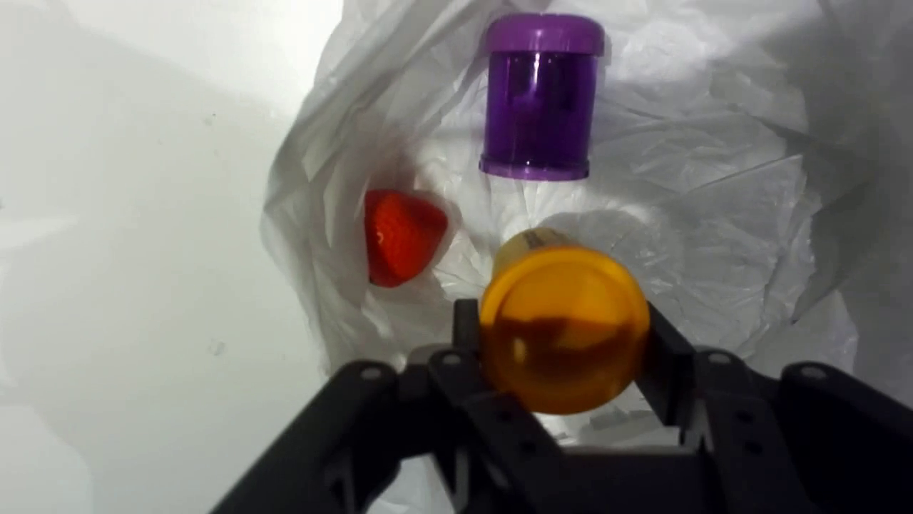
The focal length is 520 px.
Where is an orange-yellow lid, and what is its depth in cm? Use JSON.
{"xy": [565, 313], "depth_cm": 14.9}
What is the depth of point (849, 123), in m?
0.21
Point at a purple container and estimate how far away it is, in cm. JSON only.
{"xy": [546, 47], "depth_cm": 18.3}
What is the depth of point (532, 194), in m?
0.24
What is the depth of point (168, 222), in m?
0.27
